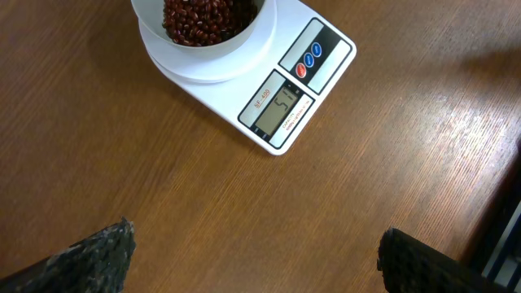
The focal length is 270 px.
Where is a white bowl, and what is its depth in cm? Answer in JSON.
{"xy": [147, 15], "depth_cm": 23.7}
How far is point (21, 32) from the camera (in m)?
0.313
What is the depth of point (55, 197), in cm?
29.1
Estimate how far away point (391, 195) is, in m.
0.289
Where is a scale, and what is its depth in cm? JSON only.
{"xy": [264, 85], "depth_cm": 28.0}
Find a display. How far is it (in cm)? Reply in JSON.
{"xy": [285, 100], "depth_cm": 28.2}
